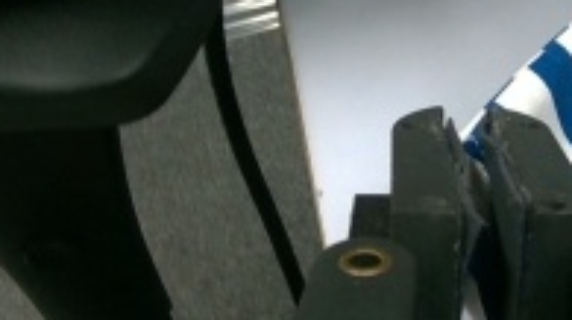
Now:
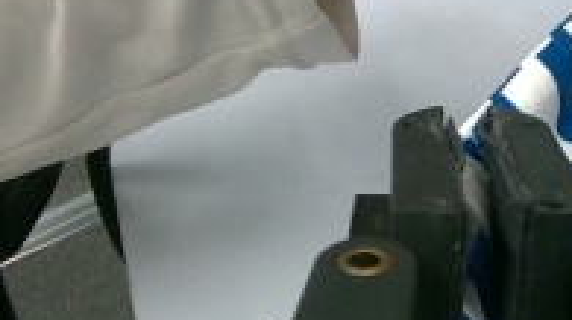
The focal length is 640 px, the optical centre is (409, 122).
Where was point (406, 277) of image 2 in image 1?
on the gripper
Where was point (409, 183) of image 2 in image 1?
on the gripper
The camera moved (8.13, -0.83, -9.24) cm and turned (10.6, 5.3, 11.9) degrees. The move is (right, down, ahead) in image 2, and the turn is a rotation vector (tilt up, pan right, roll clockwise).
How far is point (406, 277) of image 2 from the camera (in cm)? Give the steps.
In image 1: it moves with the camera, so can't triangulate
Depth by eye ~ 6.9 cm
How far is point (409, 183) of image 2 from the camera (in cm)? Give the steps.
In image 1: it moves with the camera, so can't triangulate
Depth by eye ~ 8.5 cm
